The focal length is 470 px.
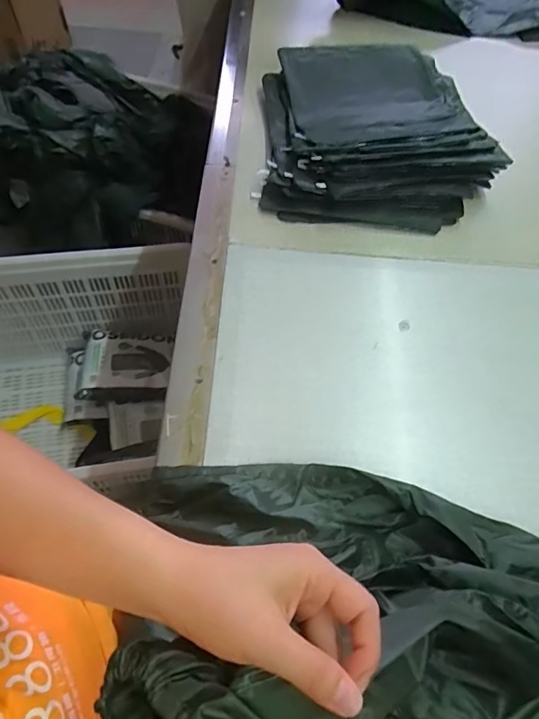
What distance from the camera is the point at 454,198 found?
70.3cm

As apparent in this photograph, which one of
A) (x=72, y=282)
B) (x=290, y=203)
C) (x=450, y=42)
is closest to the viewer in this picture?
(x=290, y=203)

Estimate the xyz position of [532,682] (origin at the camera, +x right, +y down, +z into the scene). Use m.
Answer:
(0.222, 0.272, 0.397)

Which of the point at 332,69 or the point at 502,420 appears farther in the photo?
the point at 332,69

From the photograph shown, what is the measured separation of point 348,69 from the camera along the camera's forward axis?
84.5 cm

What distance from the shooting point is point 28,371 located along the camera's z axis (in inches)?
54.84

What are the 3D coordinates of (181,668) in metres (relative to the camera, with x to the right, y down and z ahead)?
(-0.045, 0.158, 0.241)

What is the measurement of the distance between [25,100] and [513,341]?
3.867ft

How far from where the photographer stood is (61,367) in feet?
4.64

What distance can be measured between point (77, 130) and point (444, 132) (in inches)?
35.79

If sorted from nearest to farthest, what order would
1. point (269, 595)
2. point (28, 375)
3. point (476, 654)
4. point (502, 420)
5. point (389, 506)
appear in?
point (269, 595) < point (476, 654) < point (389, 506) < point (502, 420) < point (28, 375)

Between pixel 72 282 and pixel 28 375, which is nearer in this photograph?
pixel 72 282

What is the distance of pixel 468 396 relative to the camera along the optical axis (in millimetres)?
564

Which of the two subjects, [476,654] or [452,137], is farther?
[452,137]

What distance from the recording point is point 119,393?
125.6 cm

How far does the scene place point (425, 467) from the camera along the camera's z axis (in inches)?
20.15

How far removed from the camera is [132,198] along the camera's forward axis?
1.23 meters

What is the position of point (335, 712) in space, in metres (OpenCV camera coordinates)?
(0.031, 0.167, 0.222)

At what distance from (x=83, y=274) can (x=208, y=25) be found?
35.29 inches

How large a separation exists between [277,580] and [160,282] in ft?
3.67

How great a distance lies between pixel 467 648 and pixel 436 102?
2.701 ft

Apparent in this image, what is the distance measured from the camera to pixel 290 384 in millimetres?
554

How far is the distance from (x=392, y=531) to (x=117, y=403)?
97.8cm
